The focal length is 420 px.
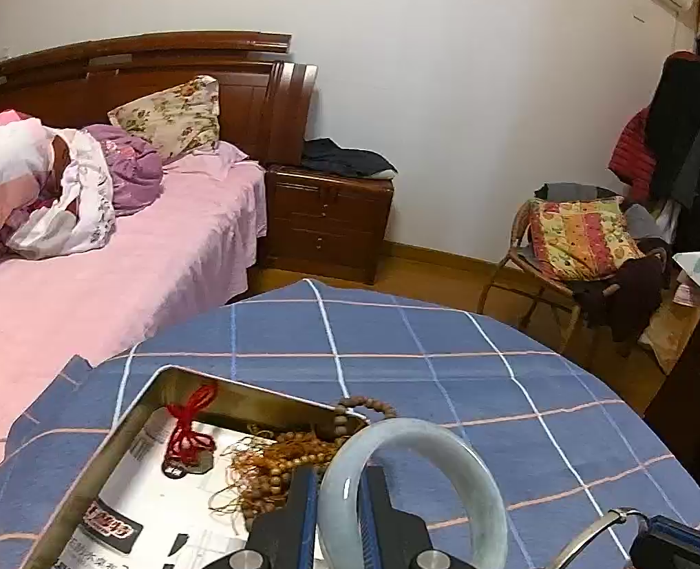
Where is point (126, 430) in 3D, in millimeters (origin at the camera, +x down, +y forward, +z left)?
(82, 218, 135)

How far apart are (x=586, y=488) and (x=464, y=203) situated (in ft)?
6.628

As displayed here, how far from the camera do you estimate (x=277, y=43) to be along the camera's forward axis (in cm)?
168.2

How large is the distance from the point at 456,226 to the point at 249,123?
3.862ft

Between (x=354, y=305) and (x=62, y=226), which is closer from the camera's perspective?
(x=354, y=305)

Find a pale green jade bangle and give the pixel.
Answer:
(417,488)

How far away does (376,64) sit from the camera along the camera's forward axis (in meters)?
1.852

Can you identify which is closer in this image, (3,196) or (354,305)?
(354,305)

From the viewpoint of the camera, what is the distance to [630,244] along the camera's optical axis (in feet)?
4.251

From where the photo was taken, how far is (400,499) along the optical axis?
255 millimetres

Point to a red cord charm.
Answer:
(184,432)

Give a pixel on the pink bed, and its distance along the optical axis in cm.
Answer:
[7,337], 51.4 cm

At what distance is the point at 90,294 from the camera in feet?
2.202

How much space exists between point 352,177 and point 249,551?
5.887 feet

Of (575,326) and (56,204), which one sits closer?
(56,204)

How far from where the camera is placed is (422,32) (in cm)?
178.2

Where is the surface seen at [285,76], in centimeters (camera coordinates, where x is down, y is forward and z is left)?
(-92.3, 169.2, 26.6)

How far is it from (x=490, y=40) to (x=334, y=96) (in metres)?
0.833

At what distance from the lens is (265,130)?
1741 mm

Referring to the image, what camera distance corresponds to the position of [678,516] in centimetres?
25.2

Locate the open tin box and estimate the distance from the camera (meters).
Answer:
[81, 488], 0.167 meters
